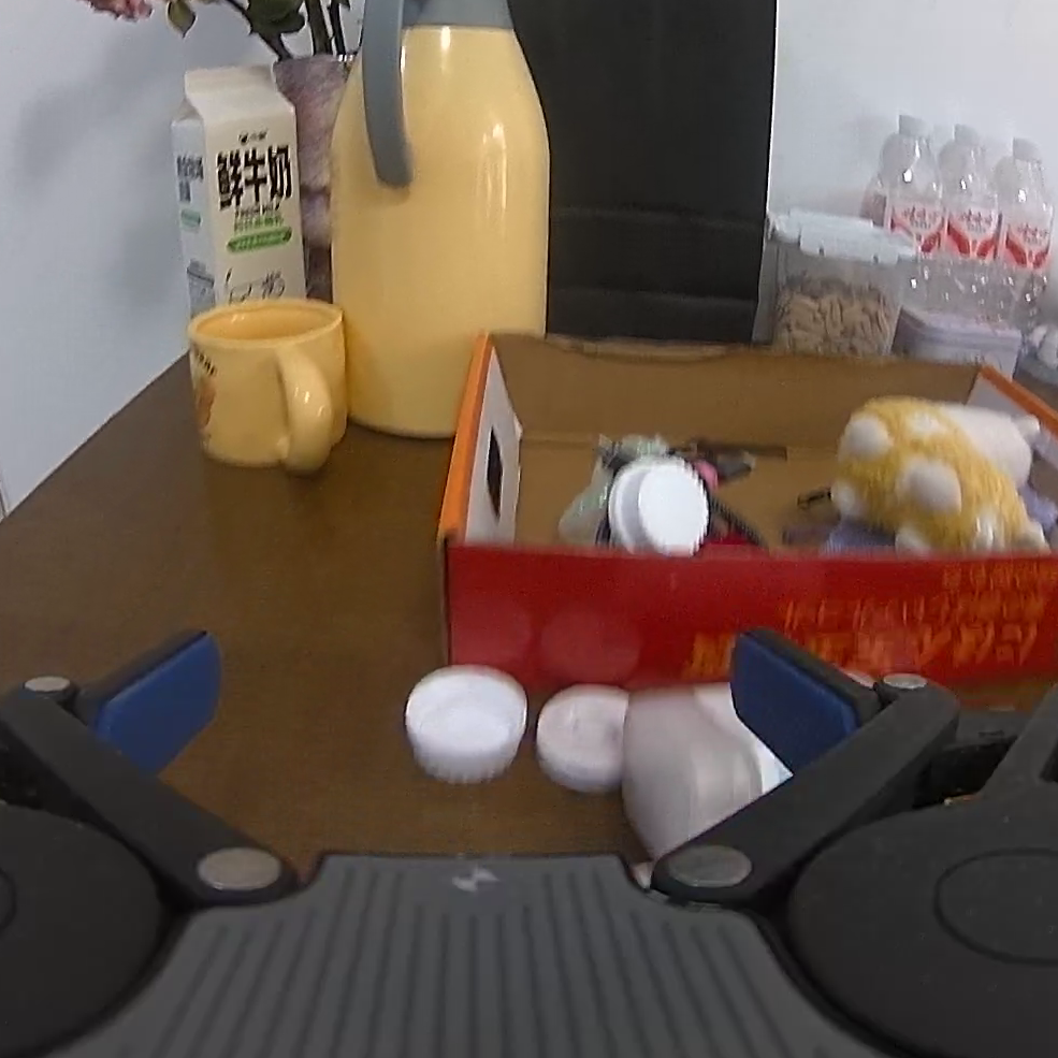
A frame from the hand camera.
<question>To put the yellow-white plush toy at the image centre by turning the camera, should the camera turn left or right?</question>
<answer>right</answer>
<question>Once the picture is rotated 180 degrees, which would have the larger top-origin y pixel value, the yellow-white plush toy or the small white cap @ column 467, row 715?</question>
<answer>the yellow-white plush toy</answer>
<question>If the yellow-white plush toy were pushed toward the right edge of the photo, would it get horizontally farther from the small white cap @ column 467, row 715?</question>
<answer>yes</answer>
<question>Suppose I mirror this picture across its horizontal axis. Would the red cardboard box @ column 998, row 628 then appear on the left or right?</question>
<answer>right</answer>
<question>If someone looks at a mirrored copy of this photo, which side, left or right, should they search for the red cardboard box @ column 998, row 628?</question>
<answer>left</answer>
